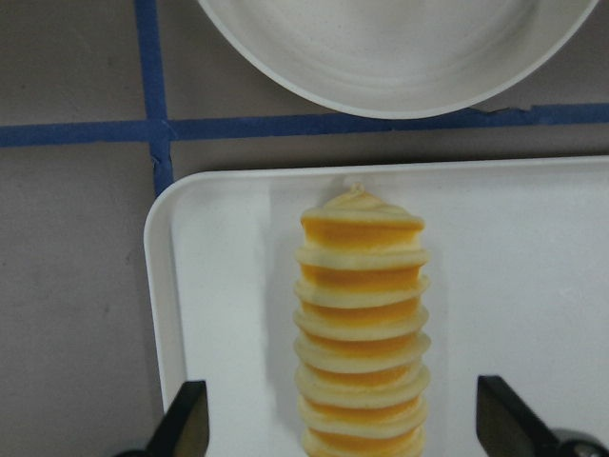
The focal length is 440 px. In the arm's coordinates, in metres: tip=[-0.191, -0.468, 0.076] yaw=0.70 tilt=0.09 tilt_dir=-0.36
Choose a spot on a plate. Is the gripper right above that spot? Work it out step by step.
Plate: pixel (387, 59)
Going straight down, the gripper lands at: (329, 341)
Gap right in the image ≈ 0.031 m
Gap up in the image ≈ 0.128 m
Image right, in the arm's axes = (cos(yaw), sin(yaw)) = (cos(0.70), sin(0.70)) = (0.765, 0.644)
Image up, in the arm's axes = (-sin(yaw), cos(yaw)) = (-0.644, 0.765)
Move = gap right × image right + gap up × image up = 0.031 × (0.765, 0.644) + 0.128 × (-0.644, 0.765) = (-0.059, 0.118) m
Goal = tip + move = (-0.191, -0.468) + (-0.059, 0.118) = (-0.250, -0.350) m
Distance to move = √((-0.059)² + 0.118²) = 0.132 m
Lined up (within 0.02 m)? 0.132 ≥ 0.02, so no
